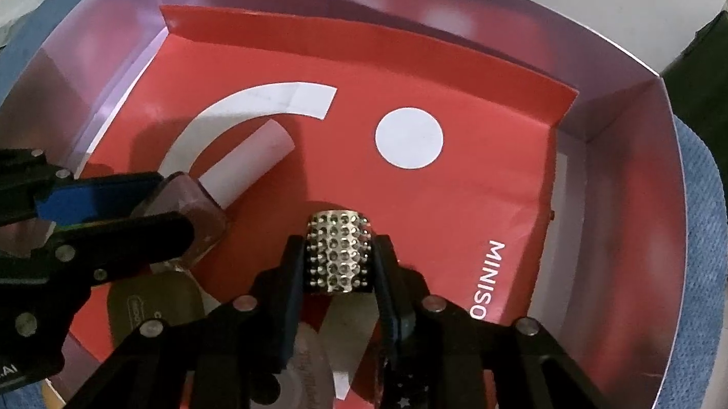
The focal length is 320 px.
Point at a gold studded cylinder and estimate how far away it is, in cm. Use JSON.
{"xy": [337, 248], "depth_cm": 10.8}
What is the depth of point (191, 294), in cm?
10.9
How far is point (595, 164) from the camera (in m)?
0.123
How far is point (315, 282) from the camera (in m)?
0.107
